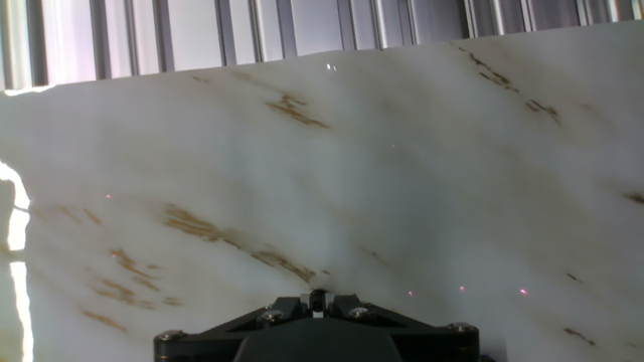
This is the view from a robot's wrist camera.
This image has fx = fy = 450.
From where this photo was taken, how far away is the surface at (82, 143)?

28.4 centimeters

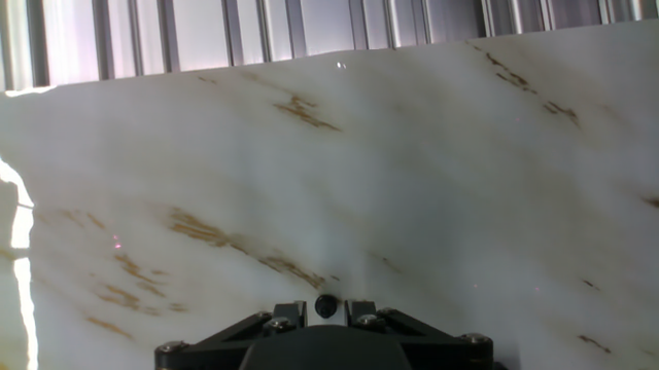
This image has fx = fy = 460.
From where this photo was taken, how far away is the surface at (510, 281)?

28.6 centimeters

